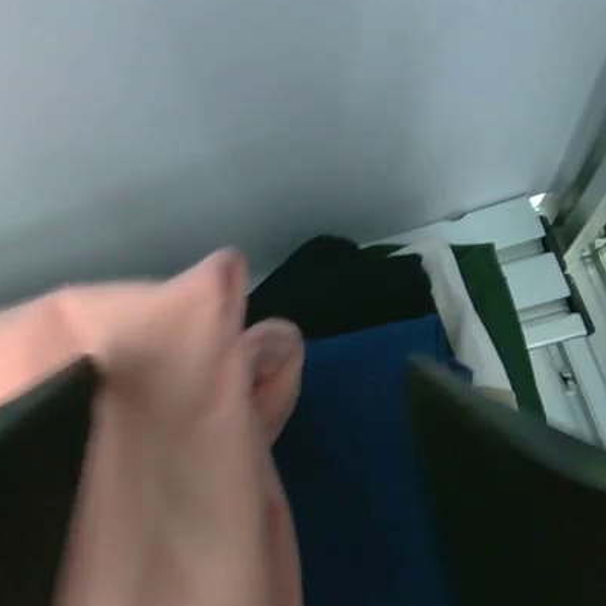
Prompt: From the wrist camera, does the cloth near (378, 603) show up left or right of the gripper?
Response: right

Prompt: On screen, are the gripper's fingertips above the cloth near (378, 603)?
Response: yes

